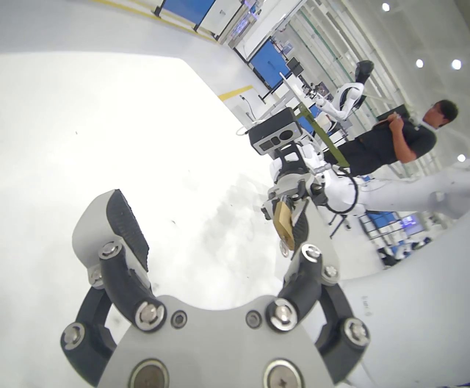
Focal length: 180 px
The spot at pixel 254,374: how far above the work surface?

approx. 0.181 metres

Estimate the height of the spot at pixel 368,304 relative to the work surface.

approx. 0.126 metres

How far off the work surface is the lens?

approx. 0.225 metres

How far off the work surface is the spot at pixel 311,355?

approx. 0.192 metres

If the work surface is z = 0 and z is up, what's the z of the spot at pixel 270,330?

approx. 0.184 metres

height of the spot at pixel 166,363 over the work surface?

approx. 0.165 metres

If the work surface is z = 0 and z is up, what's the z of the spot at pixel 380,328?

approx. 0.134 metres

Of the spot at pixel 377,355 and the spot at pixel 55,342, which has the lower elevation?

the spot at pixel 55,342

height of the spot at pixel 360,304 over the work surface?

approx. 0.114 metres

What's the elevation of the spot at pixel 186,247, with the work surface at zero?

approx. 0.000 metres

